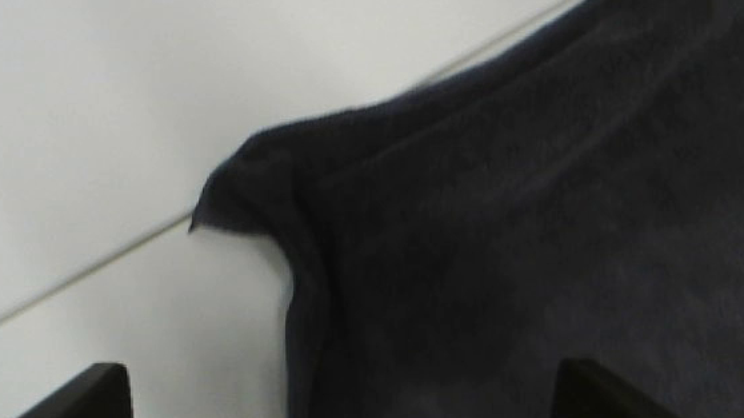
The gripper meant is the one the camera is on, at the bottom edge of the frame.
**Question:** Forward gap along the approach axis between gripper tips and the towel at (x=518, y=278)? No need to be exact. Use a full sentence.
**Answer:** For the fingertips to be even with the towel at (x=518, y=278), the arm must advance 14 centimetres.

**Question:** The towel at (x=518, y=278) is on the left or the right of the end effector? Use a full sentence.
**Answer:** The side of the gripper that the towel at (x=518, y=278) is on is the right.

